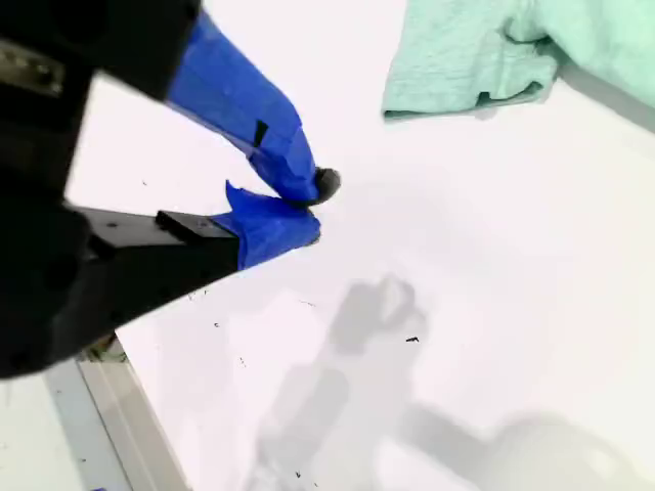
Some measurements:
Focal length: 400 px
3D dist pixel (270, 299) to pixel (252, 447) = 0.07 meters
measured depth of pixel (270, 299) = 0.20 meters
pixel (252, 447) range from camera = 0.19 meters
d(pixel (505, 427), pixel (358, 191)) = 0.11 meters
more distant: pixel (505, 427) or pixel (358, 191) = pixel (358, 191)
measured depth of pixel (412, 383) = 0.15 meters
3D dist pixel (412, 383) to pixel (543, 133) = 0.10 meters
depth at pixel (566, 404) = 0.13 meters
